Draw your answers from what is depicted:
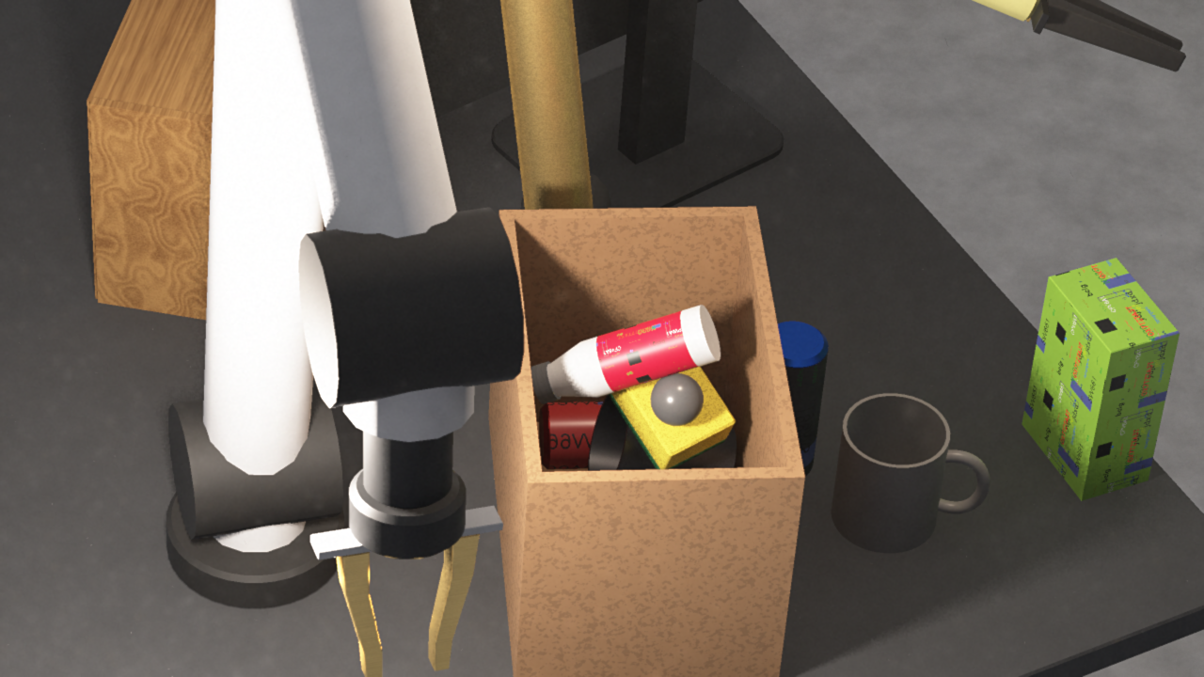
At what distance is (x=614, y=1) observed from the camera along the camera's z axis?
10.625ft

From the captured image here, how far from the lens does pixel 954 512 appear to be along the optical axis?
3031 mm

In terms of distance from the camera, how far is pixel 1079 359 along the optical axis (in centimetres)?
302.1

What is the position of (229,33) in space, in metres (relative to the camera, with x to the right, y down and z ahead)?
(-0.244, -0.201, 2.526)

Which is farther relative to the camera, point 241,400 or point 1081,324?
point 1081,324

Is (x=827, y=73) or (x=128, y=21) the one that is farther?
(x=827, y=73)

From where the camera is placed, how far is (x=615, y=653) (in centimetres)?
287.5

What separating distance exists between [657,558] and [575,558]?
6.0 centimetres

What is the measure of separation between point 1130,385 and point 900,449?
0.190 meters

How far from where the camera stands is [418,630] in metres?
2.933

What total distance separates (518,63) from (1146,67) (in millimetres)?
1733

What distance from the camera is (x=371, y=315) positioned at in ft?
7.339

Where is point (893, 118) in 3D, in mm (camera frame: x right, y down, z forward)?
(338, -256, 4463)

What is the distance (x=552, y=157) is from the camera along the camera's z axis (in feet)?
9.966

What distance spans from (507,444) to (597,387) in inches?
3.48

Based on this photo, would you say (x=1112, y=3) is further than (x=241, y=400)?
Yes

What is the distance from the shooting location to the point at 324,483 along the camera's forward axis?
2.892 m

